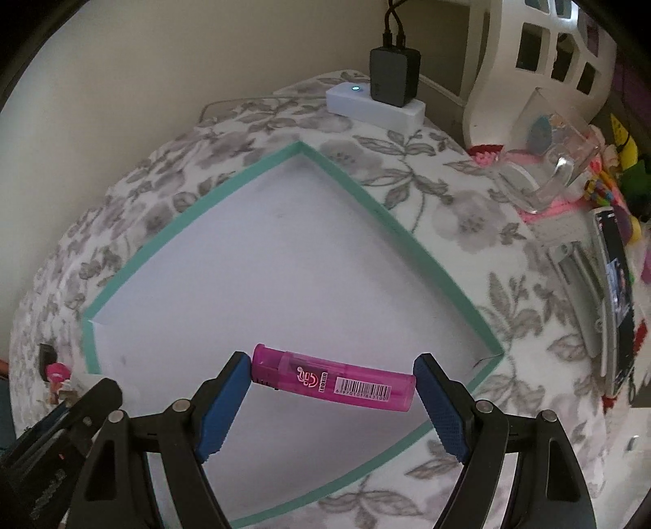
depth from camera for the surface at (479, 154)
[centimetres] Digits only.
21.7
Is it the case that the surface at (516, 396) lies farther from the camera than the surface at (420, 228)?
No.
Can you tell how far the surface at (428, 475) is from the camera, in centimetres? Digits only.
12.0
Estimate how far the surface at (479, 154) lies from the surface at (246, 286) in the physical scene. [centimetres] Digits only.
27.8
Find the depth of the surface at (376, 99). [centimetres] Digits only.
21.3
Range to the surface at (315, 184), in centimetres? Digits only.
20.8
